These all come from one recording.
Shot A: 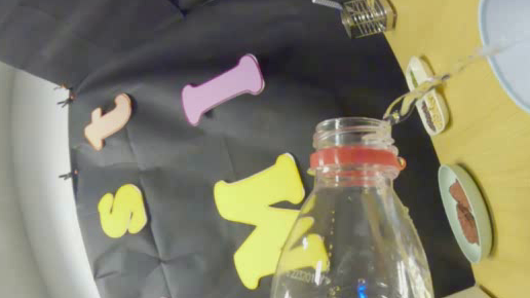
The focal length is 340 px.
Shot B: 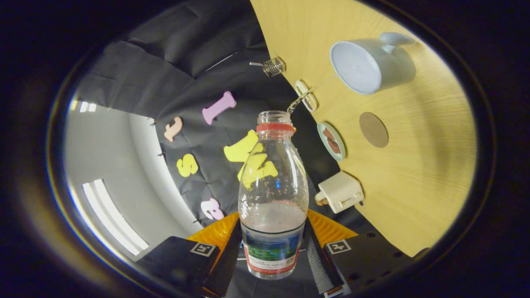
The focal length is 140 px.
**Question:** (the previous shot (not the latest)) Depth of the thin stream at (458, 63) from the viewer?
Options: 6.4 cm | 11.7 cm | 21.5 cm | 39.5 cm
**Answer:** 39.5 cm

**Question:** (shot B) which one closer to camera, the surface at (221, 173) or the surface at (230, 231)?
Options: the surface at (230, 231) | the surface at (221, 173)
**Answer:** the surface at (230, 231)

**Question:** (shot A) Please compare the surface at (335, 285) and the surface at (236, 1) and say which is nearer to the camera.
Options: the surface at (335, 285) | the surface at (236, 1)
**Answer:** the surface at (335, 285)

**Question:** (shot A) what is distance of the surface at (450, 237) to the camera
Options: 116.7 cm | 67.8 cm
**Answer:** 67.8 cm

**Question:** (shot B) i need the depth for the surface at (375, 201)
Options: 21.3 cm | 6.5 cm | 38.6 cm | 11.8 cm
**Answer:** 38.6 cm

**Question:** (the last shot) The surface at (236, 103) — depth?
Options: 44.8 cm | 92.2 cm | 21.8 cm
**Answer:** 92.2 cm

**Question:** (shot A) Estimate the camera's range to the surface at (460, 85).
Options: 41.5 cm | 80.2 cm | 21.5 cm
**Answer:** 41.5 cm

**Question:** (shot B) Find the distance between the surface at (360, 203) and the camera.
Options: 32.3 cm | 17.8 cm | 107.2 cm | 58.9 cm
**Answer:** 58.9 cm

